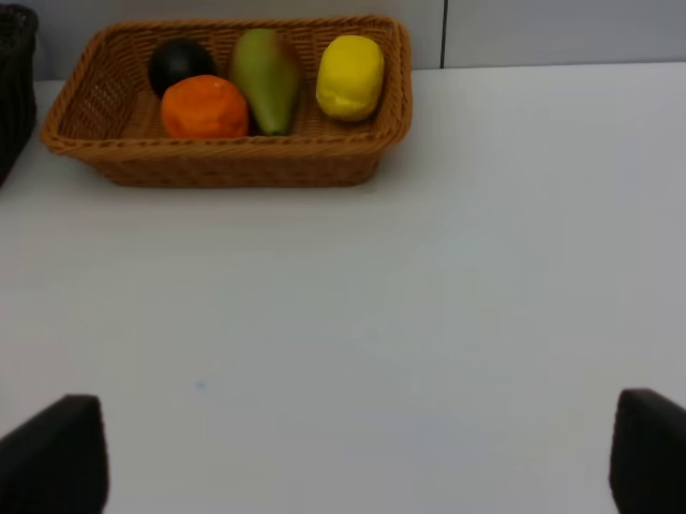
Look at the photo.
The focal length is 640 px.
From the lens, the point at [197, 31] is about 0.62 m away.
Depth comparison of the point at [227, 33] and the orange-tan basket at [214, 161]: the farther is the point at [227, 33].
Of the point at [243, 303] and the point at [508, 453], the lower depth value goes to the point at [508, 453].
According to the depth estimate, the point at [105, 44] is 0.61 m from the camera.
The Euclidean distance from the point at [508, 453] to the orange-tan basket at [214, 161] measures 0.30 m.
